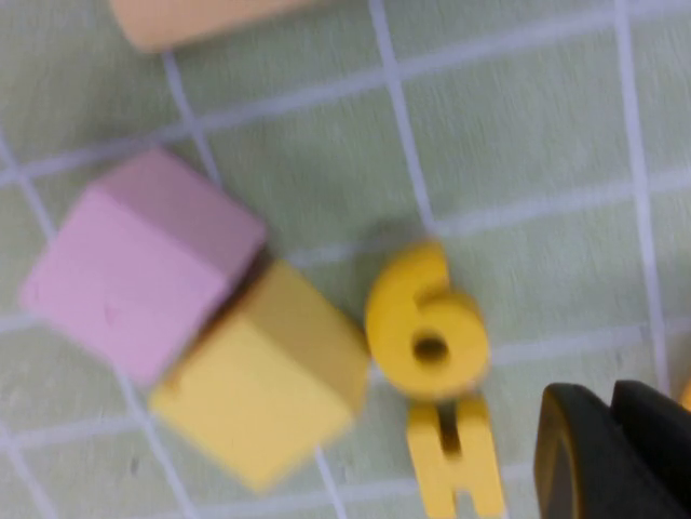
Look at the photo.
The range from the camera to the spot at <607, 41> is 15.6cm.
In the comparison between the spot at <637, 491> and the spot at <84, 75>, the closer to the camera is the spot at <637, 491>.
The spot at <36, 41> sits 16.8cm from the camera.
Straight-line distance, the spot at <607, 41> to the spot at <84, 75>: 12.9cm.
The spot at <672, 243> appears at a camera distance of 17.1cm.
Measured in 3D, the distance from the spot at <570, 176> to the spot at <637, 491> is 10.2cm.
The estimated distance from the spot at <672, 243> to the spot at <430, 323> is 6.6cm.
From the viewpoint of this photo, the spot at <430, 323> is 16.7cm away.
